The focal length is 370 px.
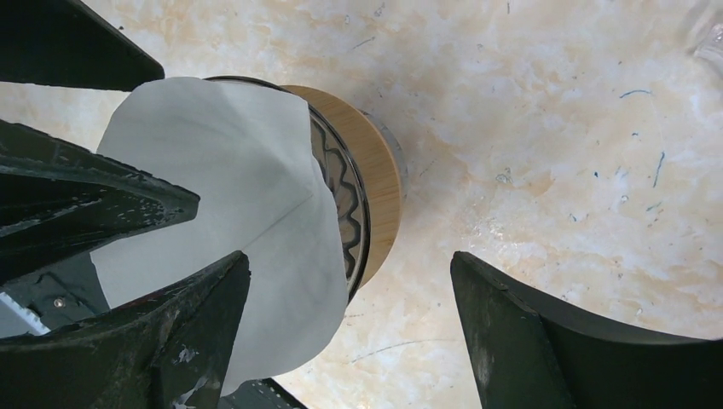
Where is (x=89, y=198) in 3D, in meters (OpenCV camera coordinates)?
(-0.078, -0.003, 0.105)

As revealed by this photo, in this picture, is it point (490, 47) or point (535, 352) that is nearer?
point (535, 352)

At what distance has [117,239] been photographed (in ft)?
0.404

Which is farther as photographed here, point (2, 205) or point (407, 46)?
point (407, 46)

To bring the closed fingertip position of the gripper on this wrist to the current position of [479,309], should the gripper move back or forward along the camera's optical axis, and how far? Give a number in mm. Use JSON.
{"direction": "back", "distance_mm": 32}

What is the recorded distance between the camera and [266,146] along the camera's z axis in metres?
0.124

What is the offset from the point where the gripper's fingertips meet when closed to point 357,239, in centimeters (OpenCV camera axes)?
(0.2, -0.9, -1.4)

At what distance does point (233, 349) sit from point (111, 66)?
0.424 ft

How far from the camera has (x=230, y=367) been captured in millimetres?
134

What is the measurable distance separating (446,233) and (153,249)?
207 mm

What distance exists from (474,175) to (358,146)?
0.420 ft

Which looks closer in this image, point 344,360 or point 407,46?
point 407,46

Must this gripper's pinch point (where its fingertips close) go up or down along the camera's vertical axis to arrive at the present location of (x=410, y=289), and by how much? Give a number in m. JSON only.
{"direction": "down", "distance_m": 0.046}

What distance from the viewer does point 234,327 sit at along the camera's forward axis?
0.129 m

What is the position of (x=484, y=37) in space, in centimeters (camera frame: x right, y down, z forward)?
(8.8, -12.2, 26.2)

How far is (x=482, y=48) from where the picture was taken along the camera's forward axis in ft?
0.864

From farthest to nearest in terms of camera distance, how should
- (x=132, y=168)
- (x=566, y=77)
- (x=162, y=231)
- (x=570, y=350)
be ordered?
1. (x=566, y=77)
2. (x=162, y=231)
3. (x=132, y=168)
4. (x=570, y=350)

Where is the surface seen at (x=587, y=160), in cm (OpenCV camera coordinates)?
(16.0, -3.3, 26.0)

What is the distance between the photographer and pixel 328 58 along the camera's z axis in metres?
0.286

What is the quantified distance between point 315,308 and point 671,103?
27.3 centimetres

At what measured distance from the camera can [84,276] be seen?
359 millimetres

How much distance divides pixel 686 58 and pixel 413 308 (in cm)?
25.6

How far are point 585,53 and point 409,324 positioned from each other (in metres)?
0.238

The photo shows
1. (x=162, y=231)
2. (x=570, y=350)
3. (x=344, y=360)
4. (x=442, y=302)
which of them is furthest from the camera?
(x=344, y=360)

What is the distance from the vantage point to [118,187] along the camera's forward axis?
10.6cm

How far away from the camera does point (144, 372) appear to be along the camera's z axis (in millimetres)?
75

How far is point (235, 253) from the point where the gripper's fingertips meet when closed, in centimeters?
4.5
